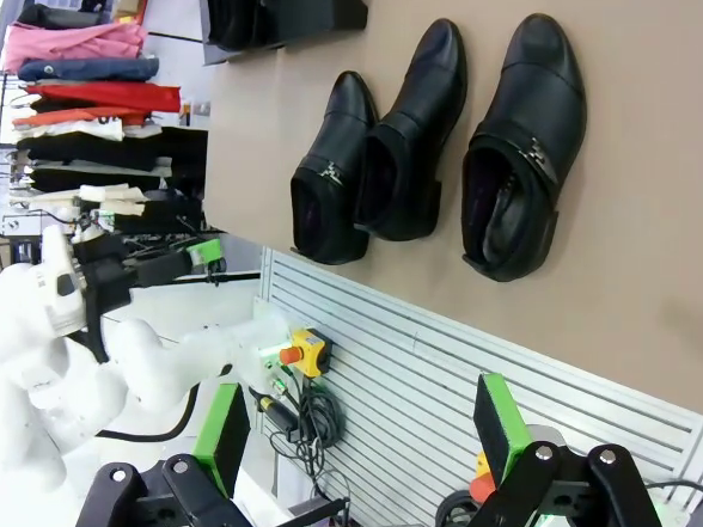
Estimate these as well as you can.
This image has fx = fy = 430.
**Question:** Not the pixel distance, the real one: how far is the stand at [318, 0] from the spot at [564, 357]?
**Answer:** approximately 562mm

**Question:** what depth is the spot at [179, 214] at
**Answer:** approximately 2928mm

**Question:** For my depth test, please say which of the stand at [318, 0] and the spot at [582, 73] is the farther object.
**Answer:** the stand at [318, 0]

